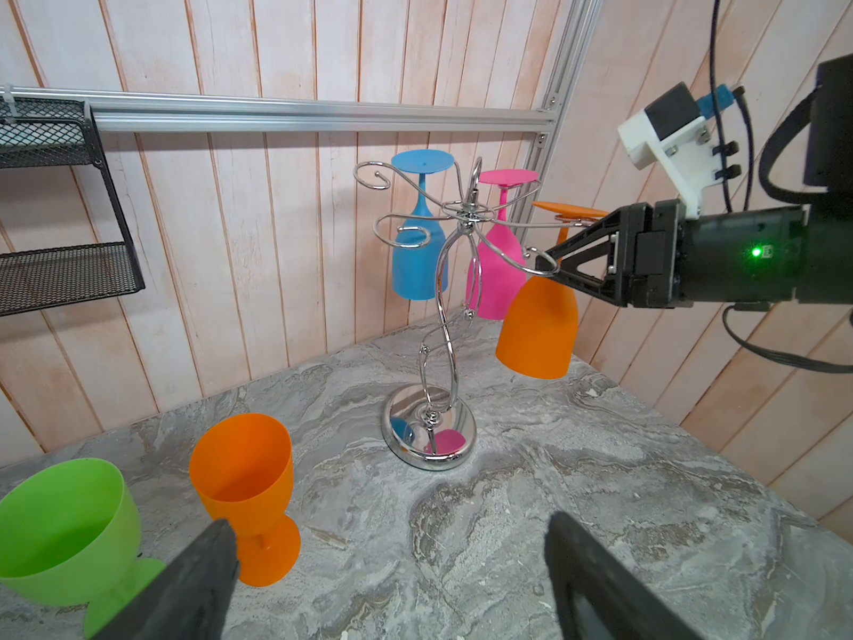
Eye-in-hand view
Q1. Suppose the green goblet @ (61, 534) gets bumped leftward in the photo. Does that move it toward the centre?
A1. no

Q2. If a pan meant to centre the green goblet @ (61, 534) went the right way but far too far, which edge of the view would the green goblet @ (61, 534) drift toward, right or left?
A2. right

Q3. With the camera turning leftward, would whatever is at the centre of the current view leave the shot earlier or later than the orange goblet @ (242, 458)?
A3. earlier

